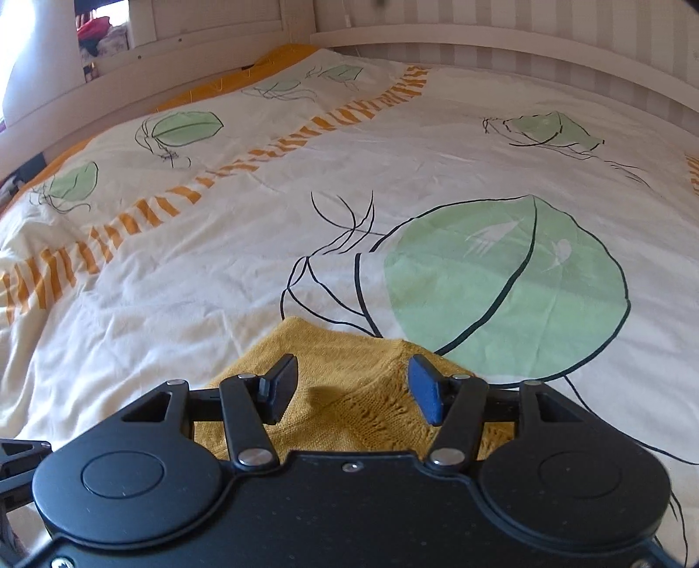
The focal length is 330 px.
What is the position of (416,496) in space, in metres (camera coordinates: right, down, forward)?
(0.011, 0.037, 0.049)

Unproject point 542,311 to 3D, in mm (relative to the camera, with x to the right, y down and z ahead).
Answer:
(143, 19, 218)

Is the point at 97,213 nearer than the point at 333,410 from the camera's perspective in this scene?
No

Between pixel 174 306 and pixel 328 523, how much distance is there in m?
0.263

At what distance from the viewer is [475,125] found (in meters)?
0.568

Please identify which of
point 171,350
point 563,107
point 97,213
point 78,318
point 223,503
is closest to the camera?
point 223,503

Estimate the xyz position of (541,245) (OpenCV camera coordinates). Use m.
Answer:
(0.182, -0.039, 0.278)

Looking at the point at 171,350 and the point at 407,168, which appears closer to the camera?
the point at 171,350

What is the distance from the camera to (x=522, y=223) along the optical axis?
308mm

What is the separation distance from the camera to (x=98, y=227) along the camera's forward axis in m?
0.361

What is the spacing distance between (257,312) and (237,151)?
0.434 m

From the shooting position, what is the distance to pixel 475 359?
201 millimetres

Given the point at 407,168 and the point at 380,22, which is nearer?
the point at 407,168

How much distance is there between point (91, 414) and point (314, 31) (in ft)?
4.451

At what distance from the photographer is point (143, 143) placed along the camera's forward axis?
0.499 metres

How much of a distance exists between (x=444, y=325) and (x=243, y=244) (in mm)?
210

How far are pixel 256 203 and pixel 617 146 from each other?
71.3cm

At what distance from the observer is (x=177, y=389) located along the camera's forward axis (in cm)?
7.6

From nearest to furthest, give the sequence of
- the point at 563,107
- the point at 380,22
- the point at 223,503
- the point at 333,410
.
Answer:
the point at 223,503
the point at 333,410
the point at 563,107
the point at 380,22

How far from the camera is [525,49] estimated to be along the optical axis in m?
0.644

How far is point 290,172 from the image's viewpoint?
44.0cm

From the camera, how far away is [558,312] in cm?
21.3

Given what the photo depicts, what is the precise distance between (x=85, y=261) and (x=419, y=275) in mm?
410
